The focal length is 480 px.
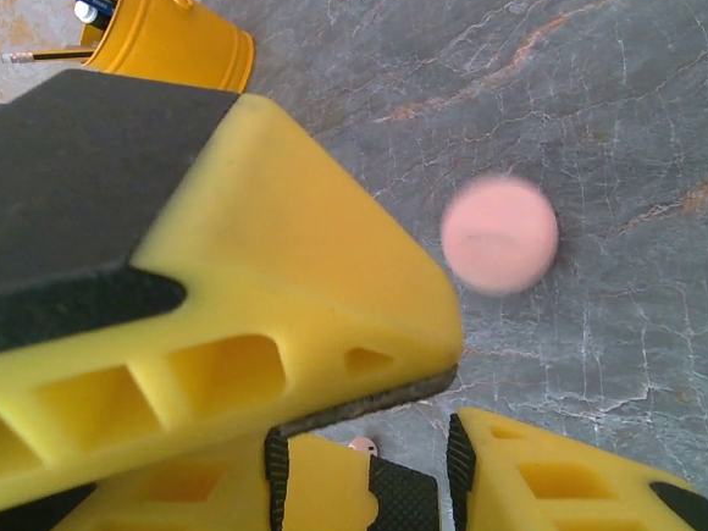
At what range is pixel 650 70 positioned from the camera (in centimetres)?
18.8

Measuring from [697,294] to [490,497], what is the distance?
0.469ft

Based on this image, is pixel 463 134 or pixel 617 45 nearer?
pixel 617 45

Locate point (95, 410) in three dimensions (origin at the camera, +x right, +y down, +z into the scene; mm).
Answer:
(-26, 14, 48)

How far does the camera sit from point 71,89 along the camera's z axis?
0.070 meters

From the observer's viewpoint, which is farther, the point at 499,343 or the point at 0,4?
the point at 0,4

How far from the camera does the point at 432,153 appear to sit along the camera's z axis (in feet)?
0.855

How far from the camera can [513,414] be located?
0.202 metres

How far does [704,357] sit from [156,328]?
0.181m

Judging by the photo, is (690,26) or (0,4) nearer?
(690,26)

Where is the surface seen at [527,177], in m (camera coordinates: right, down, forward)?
(0.081, -0.041, 0.218)

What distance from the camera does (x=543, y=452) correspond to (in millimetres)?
71

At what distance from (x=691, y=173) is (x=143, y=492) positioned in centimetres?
19.8

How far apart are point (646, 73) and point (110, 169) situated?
0.212m

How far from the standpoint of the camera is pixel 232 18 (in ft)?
1.574

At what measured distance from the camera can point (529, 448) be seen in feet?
0.238

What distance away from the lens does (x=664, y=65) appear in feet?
0.605

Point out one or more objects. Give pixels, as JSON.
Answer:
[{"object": "blurred round pink case", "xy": [501, 233]}]
